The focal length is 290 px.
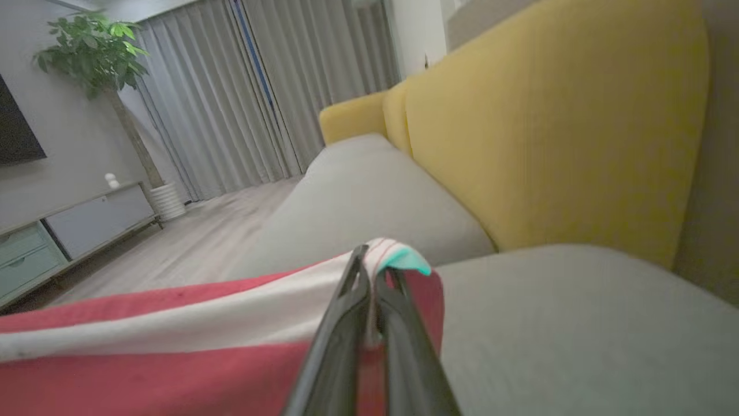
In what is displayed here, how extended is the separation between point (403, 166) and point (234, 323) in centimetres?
98.3

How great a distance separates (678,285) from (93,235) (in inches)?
115.71

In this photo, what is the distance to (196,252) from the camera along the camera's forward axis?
185.9cm

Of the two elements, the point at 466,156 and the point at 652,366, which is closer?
the point at 652,366

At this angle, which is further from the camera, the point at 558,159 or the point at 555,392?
the point at 558,159

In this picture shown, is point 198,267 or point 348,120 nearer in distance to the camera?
point 198,267

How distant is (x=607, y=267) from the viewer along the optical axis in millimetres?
316

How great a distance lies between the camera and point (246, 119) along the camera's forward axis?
342.0cm

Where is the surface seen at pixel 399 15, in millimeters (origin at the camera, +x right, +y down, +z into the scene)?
(265, -1925, 2502)

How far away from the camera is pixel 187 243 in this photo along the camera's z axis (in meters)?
2.102

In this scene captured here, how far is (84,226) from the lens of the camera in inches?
77.99

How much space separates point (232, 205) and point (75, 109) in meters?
1.576

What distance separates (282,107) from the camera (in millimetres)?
3389

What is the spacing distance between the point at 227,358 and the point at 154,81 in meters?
4.344

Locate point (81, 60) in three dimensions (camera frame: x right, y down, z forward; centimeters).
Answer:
(-252.6, -149.4, 233.1)

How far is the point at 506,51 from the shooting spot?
0.429 m

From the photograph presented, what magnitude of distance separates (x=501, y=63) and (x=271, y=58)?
11.456 ft

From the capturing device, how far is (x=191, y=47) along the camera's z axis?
3112mm

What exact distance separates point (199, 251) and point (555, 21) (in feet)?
6.877

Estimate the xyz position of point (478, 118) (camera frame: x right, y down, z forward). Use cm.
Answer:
(20.5, -21.2, 53.2)

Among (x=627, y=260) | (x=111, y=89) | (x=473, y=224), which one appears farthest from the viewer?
(x=111, y=89)

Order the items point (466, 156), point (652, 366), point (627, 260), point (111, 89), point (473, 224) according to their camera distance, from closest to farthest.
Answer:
point (652, 366) < point (627, 260) < point (473, 224) < point (466, 156) < point (111, 89)

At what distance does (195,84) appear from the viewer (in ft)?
10.672
